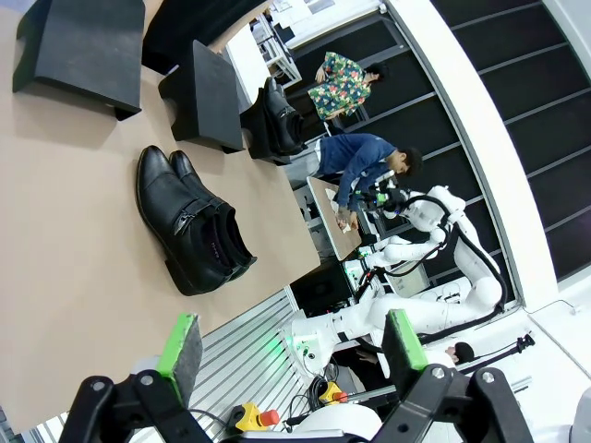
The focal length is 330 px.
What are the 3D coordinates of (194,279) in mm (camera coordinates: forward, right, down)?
(503, -157, 82)

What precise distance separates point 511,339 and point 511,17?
470.5 centimetres

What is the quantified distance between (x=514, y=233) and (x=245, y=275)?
4.612 m

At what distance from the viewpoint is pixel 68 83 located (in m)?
0.347

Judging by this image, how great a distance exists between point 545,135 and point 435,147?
5.754 ft

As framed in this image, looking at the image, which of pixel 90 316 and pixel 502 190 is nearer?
pixel 90 316

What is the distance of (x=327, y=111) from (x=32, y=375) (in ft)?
10.768

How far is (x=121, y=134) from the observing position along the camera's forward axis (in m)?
0.522

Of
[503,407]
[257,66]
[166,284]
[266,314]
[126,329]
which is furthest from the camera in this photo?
[257,66]

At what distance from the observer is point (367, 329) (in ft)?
3.439

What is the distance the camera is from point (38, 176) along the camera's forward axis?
1.106 ft

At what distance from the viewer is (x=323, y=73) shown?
3.197 m

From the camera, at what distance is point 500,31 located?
375.9cm

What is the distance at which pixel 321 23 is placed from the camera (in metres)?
4.790

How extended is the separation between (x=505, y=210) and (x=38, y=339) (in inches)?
197.96

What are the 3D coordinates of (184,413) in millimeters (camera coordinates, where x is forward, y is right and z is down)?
(86, -33, 56)

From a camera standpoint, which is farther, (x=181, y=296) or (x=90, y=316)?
(x=181, y=296)

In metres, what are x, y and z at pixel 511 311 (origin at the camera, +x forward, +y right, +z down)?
(4.153, 3.215, 1.261)

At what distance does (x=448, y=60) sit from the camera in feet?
13.757

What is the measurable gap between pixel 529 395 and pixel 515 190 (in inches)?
112.04

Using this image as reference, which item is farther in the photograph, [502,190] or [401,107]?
[401,107]

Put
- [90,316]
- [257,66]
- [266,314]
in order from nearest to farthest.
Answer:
[90,316]
[266,314]
[257,66]

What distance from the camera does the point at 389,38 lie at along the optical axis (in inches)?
181.98
